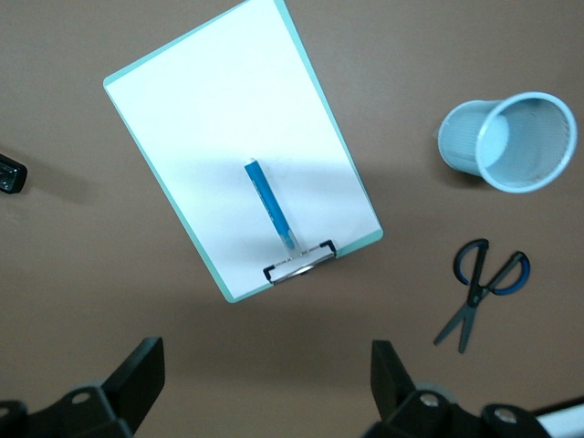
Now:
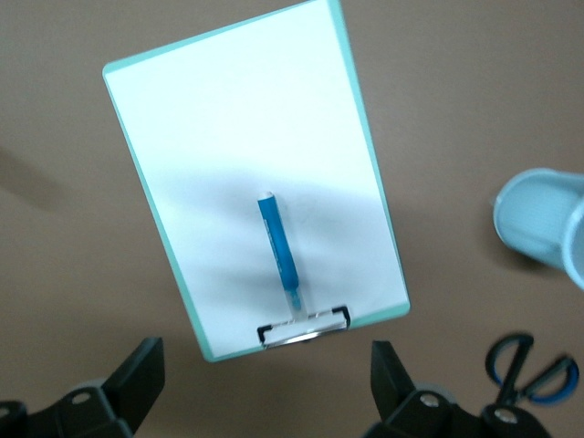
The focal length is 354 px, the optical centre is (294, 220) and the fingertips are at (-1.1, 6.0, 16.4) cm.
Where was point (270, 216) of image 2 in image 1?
[257, 177]
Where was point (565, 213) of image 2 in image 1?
[477, 132]
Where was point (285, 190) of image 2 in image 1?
[264, 155]
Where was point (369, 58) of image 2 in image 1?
[313, 34]
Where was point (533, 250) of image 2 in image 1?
[469, 167]
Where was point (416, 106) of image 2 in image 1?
[359, 67]
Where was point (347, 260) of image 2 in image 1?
[325, 202]
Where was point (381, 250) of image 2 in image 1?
[352, 190]
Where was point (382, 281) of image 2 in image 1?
[357, 215]
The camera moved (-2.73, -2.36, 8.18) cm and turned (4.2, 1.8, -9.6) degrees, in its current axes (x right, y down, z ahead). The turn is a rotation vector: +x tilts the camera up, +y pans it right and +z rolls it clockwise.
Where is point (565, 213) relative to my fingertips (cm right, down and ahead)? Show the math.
In image 1: (477, 132)
Lens distortion: small
With the camera's turn undone = (477, 132) rotated by (-4.2, -1.8, 9.6) degrees = (471, 190)
Parallax in x = 471 - 565 = -94 px
Pixels from centre = 471 - 294 = 177 px
Depth = (focal length * move right - pixels from centre * move ahead) / parallax = (354 * (-2.73) - 177 * 8.18) / (-94) = (-966.42 - 1447.86) / (-94) = -2414.28 / (-94) = 25.7 cm
Right of the camera: about 19.9 cm
Down from the camera: about -0.5 cm
Offset = (right, down, depth) - fingertips = (19.9, -0.5, 25.7) - (-1.1, 6.0, 16.4) = (21.0, -6.5, 9.3) cm
If I closed now, would that point be between the fingertips? no
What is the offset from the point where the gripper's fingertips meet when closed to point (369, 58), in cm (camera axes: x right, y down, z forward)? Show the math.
In image 1: (313, 34)
Lens distortion: small
With the camera's turn undone = (313, 34) rotated by (-4.2, -1.8, 9.6) degrees = (329, 71)
Parallax in x = 329 - 369 = -40 px
Pixels from centre = 329 - 294 = 35 px
Depth = (focal length * move right - pixels from centre * move ahead) / parallax = (354 * (-2.73) - 35 * 8.18) / (-40) = (-966.42 - 286.3) / (-40) = -1252.72 / (-40) = 31.3 cm
Right of the camera: about 6.7 cm
Down from the camera: about -14.4 cm
Offset = (right, down, depth) - fingertips = (6.7, -14.4, 31.3) - (-1.1, 6.0, 16.4) = (7.8, -20.4, 14.9) cm
If I closed now, would that point be between the fingertips? no
